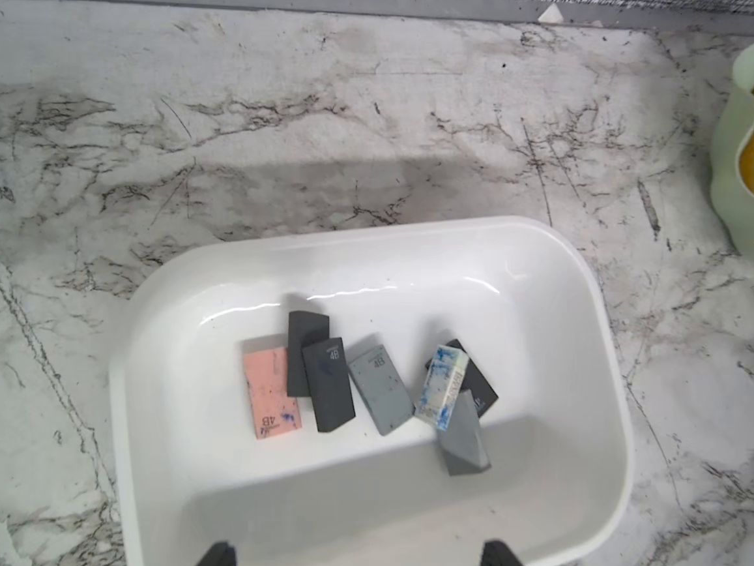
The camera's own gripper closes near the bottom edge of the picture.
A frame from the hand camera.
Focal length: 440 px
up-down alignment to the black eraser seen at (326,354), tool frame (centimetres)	3.6 down
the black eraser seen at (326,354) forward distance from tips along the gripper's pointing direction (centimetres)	13.8
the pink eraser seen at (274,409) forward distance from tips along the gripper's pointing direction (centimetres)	12.4
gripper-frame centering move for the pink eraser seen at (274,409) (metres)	0.041 left and 0.060 down
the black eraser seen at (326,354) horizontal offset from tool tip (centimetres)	1.3 left
